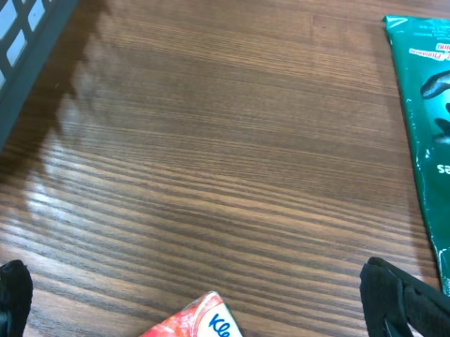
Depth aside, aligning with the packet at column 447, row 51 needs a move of 24 cm right and 5 cm up.
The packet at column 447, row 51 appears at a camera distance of 30 cm.
